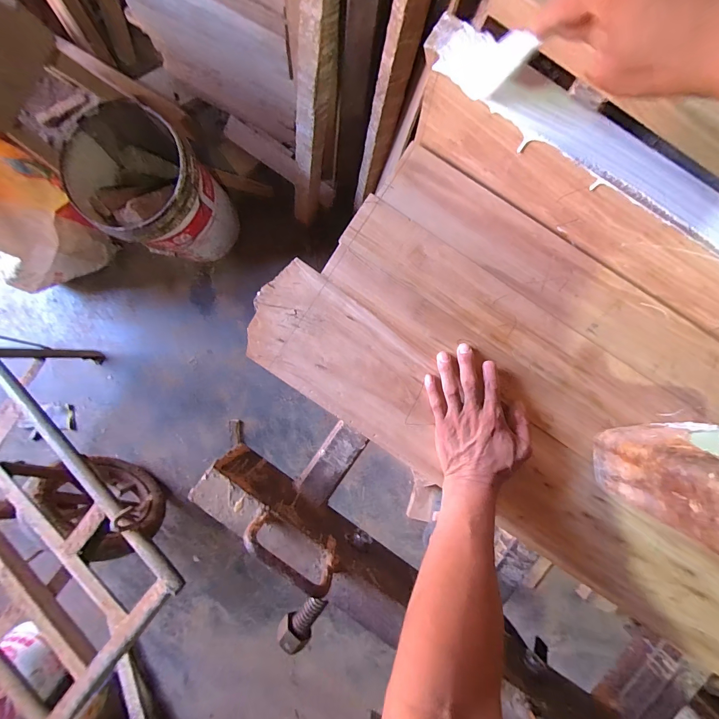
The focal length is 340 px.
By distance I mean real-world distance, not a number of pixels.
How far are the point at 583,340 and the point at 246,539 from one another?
1.609ft

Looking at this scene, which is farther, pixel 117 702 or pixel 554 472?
pixel 117 702

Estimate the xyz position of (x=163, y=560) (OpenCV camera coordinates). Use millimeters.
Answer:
(-434, 446, 745)

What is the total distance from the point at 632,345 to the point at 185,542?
4.910 ft

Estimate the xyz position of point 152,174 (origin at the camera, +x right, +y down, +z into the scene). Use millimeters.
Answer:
(-583, -521, 946)

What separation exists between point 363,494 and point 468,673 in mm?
989

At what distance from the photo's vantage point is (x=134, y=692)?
52.02 inches

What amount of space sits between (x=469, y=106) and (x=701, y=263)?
0.973 feet

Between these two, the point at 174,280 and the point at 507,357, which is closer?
the point at 507,357

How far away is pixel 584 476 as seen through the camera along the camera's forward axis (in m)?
0.456

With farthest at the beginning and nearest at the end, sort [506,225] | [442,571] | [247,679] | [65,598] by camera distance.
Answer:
[247,679] > [65,598] > [506,225] > [442,571]

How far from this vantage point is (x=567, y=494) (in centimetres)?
45.9

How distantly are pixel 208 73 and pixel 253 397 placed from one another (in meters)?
1.034

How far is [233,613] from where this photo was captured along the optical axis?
1319 mm

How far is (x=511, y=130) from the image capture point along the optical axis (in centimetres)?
34.9

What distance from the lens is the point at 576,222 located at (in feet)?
1.356

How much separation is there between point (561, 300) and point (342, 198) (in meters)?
0.840

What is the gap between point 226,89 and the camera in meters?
1.058

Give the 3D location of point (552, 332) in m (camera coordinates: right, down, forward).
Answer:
(0.259, -0.036, 0.451)

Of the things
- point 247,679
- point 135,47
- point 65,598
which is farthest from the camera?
point 247,679

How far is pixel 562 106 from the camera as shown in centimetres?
33.1

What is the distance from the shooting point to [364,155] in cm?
89.2
